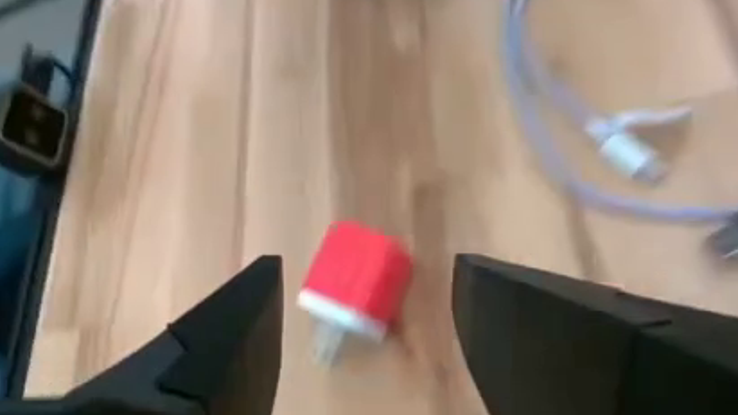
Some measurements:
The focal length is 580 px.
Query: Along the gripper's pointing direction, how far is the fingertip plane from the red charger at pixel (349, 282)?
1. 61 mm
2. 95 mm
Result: 2. 95 mm
